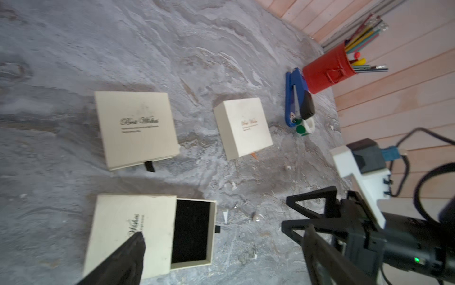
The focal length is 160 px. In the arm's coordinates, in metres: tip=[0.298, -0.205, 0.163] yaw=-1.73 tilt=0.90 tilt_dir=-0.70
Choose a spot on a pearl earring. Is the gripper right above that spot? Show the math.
Pearl earring: pixel (256, 217)
Where the gripper would land: (171, 215)
Error right in the picture ≈ 0.164 m
Error up in the picture ≈ -0.019 m
Picture right, in the arm's axes = (cos(yaw), sin(yaw)) = (cos(-1.73), sin(-1.73)) = (-0.159, -0.987)
Picture up, in the arm's axes = (-sin(yaw), cos(yaw)) = (0.987, -0.159)
Move = error right · picture right + error up · picture up = 0.164 · (-0.159, -0.987) + (-0.019) · (0.987, -0.159) = (-0.045, -0.159) m
Goal = tip + move = (0.298, -0.205) + (-0.045, -0.159) = (0.253, -0.364) m
Distance to move = √((-0.045)² + (-0.159)²) = 0.165 m
Lined up (within 0.02 m)? 0.165 ≥ 0.02, so no
